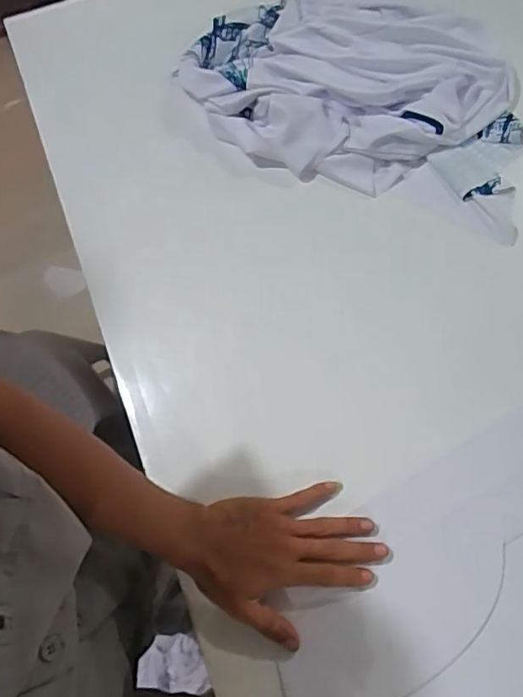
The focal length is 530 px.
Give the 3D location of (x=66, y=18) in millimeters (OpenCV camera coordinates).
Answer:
(-305, -524, 870)

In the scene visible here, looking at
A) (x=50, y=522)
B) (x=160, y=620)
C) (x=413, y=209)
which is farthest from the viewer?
(x=160, y=620)

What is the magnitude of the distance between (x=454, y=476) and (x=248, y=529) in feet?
0.69

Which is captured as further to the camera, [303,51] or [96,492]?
[303,51]

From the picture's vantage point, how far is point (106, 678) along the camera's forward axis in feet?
1.51

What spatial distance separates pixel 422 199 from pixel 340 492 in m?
0.38

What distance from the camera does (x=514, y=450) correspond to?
0.52 metres

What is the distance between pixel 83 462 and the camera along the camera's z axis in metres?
0.44

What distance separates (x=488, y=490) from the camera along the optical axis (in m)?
0.51

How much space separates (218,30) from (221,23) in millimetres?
16

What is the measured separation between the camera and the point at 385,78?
0.69m

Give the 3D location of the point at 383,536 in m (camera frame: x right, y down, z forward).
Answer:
(0.124, 0.187, 0.519)

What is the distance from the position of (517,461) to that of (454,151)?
0.40m

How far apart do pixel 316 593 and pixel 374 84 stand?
24.44 inches

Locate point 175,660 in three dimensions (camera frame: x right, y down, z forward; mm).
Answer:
(-178, 673, 1181)

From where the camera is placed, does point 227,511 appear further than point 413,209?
No

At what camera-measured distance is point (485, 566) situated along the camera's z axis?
1.623 ft

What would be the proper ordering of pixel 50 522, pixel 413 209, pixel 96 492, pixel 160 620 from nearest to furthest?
pixel 50 522, pixel 96 492, pixel 413 209, pixel 160 620

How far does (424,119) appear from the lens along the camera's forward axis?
0.65m

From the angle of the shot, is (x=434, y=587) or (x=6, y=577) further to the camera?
(x=434, y=587)

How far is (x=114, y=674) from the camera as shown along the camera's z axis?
0.47 m

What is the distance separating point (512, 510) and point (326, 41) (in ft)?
2.07

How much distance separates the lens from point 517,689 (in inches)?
17.89
